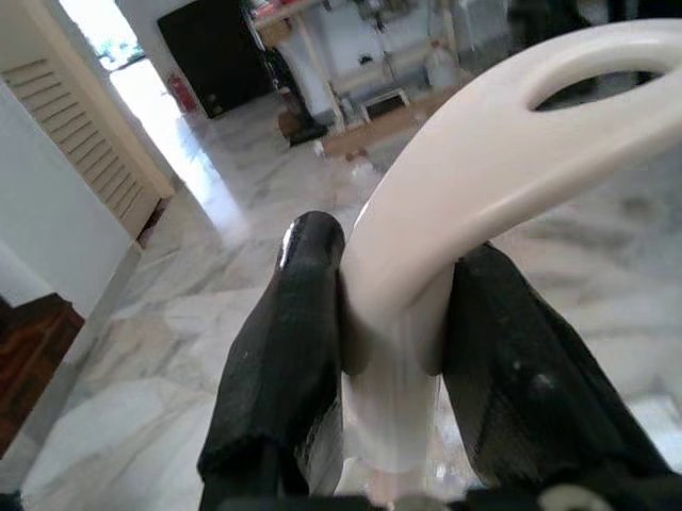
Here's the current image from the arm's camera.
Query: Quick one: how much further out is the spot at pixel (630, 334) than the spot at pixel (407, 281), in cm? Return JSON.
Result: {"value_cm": 82}
